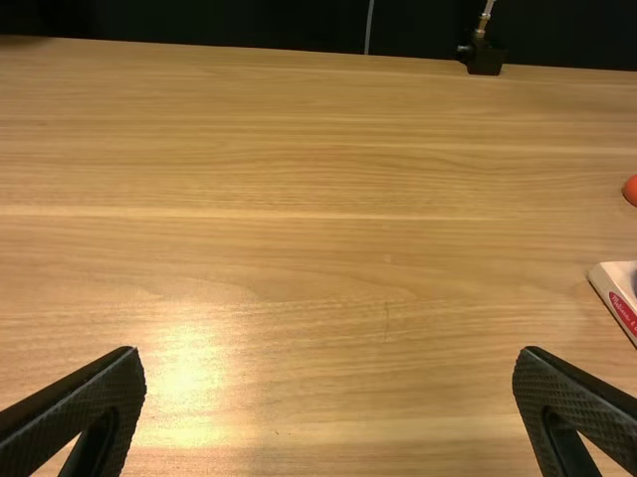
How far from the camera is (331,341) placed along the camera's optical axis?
232mm

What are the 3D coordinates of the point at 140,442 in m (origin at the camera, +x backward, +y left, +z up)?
(-0.185, 0.087, -0.099)

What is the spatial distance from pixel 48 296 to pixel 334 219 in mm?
200

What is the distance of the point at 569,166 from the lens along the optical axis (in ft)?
1.288

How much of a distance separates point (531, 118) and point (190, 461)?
48.7 centimetres

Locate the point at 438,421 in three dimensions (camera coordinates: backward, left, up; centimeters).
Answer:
(-20.2, -6.1, -9.7)

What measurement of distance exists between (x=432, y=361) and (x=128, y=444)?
0.610ft

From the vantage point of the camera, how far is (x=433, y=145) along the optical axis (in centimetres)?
40.0

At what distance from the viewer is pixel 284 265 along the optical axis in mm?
270

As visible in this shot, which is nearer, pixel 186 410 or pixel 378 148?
pixel 186 410

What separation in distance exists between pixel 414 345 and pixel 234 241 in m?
0.143

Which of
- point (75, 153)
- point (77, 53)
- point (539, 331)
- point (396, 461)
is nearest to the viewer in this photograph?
point (396, 461)

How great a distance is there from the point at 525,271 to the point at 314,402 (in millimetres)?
183

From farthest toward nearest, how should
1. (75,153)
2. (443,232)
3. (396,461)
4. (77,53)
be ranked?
(77,53), (75,153), (443,232), (396,461)

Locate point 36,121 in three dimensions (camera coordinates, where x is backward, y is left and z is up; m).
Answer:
(-0.377, 0.279, 0.113)

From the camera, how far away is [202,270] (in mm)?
262

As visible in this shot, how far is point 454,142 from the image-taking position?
0.408 meters

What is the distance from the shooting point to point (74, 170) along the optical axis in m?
0.328

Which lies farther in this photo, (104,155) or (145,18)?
(145,18)

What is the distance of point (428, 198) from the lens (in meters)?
0.337

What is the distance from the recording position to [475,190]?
1.151ft

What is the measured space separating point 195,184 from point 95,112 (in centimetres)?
16.6

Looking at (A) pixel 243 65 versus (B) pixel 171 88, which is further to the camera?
(A) pixel 243 65
